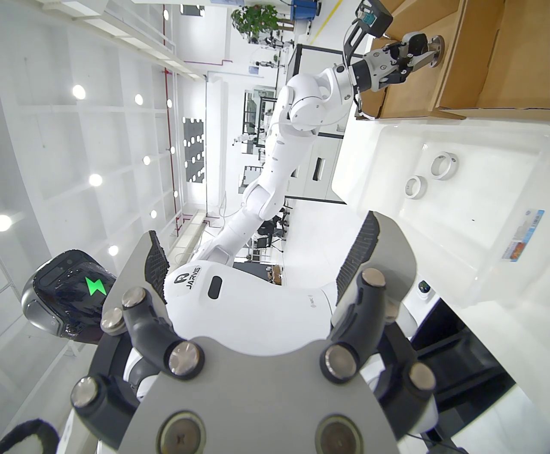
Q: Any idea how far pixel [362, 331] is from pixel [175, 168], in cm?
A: They're about 717.3 centimeters apart.
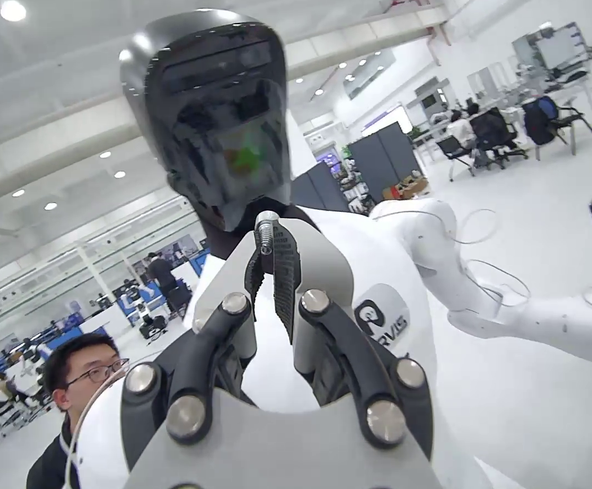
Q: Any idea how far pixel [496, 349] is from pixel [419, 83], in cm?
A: They're about 658.2 centimeters apart.
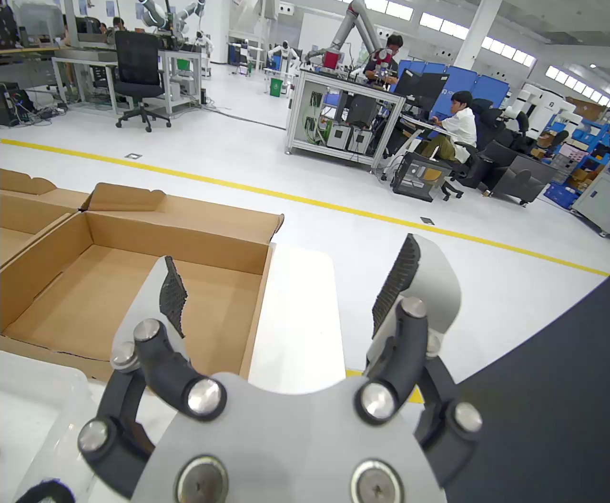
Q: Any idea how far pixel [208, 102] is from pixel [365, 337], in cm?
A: They're about 454.7 centimeters apart.
